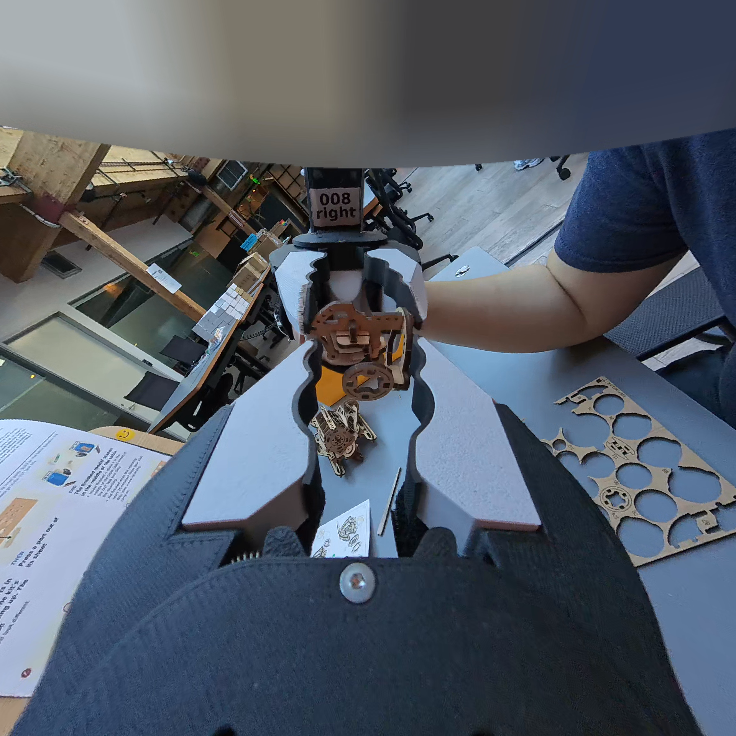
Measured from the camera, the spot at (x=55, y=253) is 485.1 centimetres away.
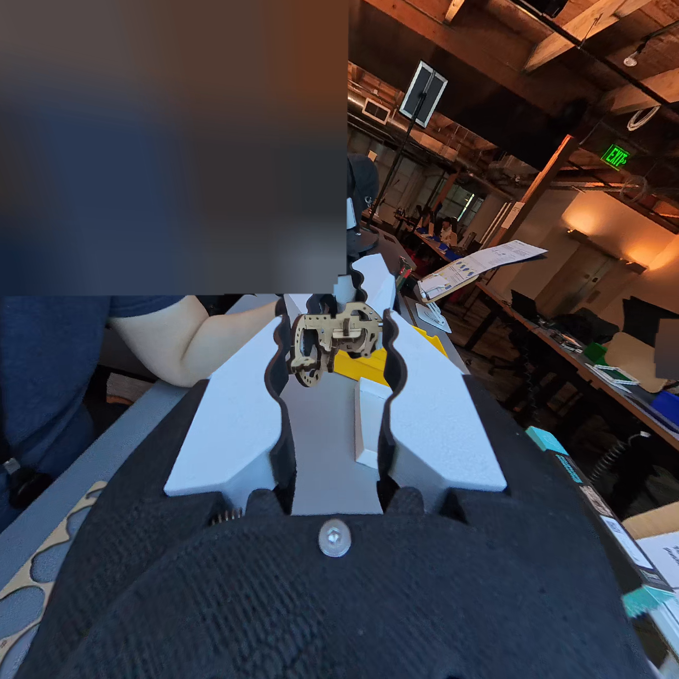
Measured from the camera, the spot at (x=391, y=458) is 7.2 centimetres away.
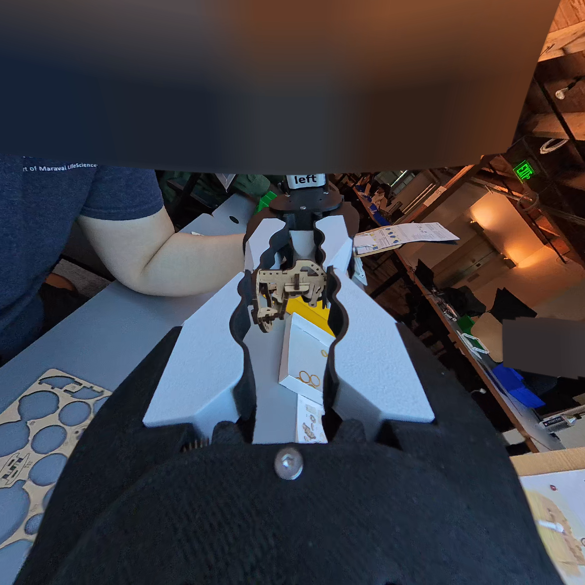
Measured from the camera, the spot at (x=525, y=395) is 163.1 centimetres away.
